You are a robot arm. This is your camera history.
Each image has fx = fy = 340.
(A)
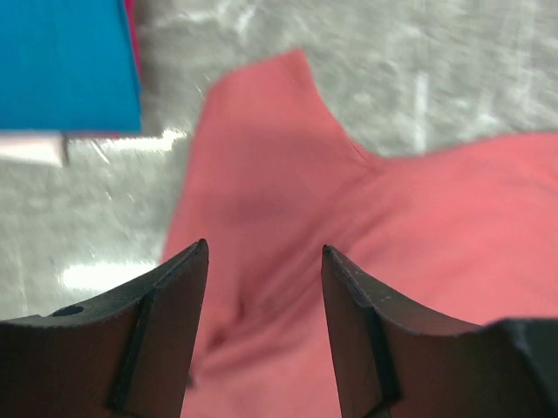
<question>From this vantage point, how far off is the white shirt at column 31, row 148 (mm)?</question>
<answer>roughly 200 mm</answer>
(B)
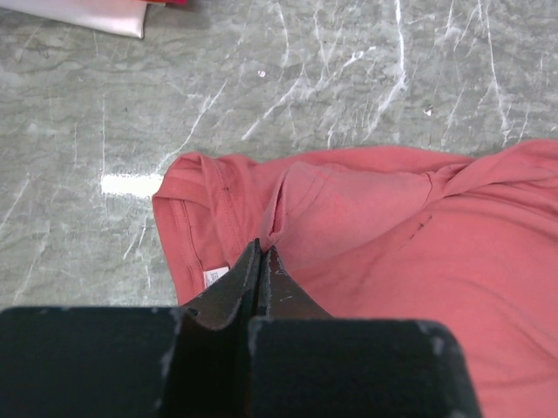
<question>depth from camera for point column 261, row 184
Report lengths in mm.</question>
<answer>roughly 287 mm</answer>
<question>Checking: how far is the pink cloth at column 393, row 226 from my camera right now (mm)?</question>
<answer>roughly 323 mm</answer>
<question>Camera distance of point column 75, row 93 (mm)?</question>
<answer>roughly 294 mm</answer>
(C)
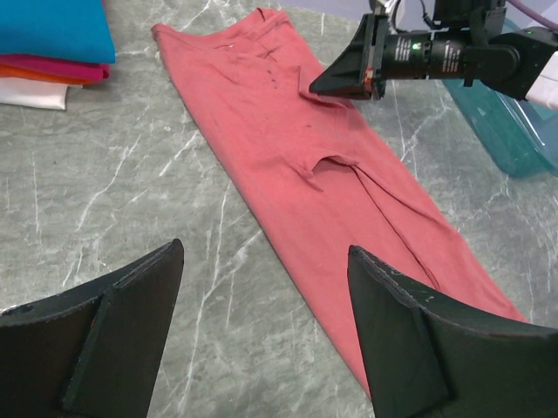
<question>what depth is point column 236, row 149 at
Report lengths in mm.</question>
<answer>roughly 437 mm</answer>
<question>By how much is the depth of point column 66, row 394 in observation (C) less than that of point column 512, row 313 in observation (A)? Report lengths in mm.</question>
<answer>253 mm</answer>
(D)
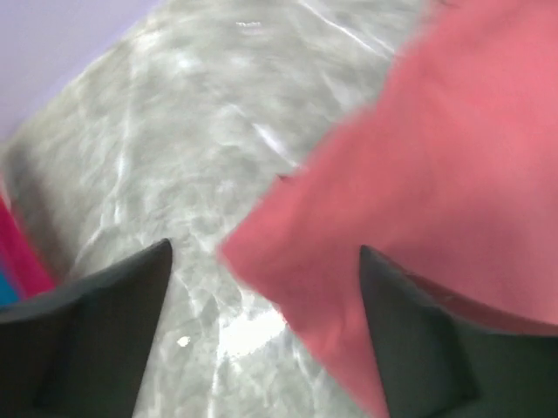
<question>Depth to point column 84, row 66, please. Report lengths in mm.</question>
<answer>roughly 328 mm</answer>
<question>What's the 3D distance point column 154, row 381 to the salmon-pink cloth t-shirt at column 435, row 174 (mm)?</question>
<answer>roughly 248 mm</answer>
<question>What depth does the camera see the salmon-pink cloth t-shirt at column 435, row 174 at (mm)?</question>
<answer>roughly 220 mm</answer>
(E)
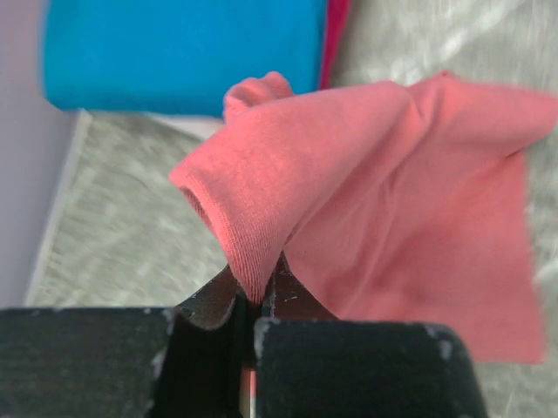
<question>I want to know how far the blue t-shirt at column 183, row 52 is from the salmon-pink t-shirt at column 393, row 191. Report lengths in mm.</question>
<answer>roughly 178 mm</answer>
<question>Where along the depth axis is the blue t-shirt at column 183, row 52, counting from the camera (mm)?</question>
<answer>roughly 243 mm</answer>
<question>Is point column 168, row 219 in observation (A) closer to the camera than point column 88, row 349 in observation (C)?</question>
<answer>nope</answer>
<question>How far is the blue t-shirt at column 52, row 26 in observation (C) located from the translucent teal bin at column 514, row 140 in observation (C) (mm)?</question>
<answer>roughly 711 mm</answer>
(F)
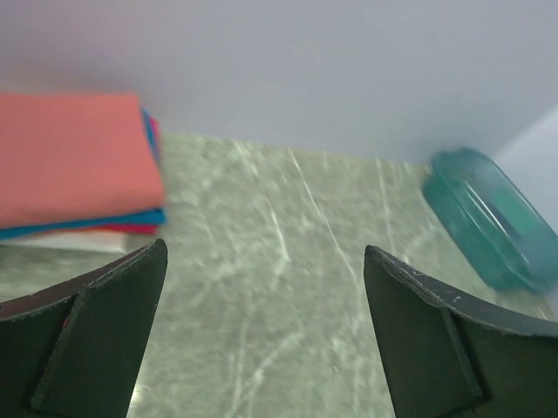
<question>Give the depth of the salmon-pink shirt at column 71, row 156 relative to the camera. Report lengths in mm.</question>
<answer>roughly 421 mm</answer>
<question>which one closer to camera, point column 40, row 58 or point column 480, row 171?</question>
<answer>point column 40, row 58</answer>
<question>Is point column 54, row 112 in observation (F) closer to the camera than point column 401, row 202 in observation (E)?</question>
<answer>nope</answer>
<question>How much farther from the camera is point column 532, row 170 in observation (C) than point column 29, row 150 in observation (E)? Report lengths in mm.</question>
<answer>238 mm</answer>
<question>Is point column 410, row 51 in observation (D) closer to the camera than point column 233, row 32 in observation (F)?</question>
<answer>yep</answer>
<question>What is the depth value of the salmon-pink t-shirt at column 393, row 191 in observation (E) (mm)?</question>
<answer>roughly 234 mm</answer>
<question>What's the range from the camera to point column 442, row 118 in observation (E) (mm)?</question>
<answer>roughly 222 mm</answer>
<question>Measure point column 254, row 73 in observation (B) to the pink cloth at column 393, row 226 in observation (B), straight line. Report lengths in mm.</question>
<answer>roughly 196 mm</answer>
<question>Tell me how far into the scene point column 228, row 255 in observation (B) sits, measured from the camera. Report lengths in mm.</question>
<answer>roughly 287 mm</answer>
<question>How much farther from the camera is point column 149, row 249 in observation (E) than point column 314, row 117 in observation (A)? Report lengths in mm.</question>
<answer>105 mm</answer>
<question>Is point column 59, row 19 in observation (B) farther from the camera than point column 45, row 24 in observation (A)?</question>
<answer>yep</answer>
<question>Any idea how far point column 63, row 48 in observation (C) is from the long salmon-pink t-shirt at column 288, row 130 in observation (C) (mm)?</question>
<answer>roughly 275 mm</answer>
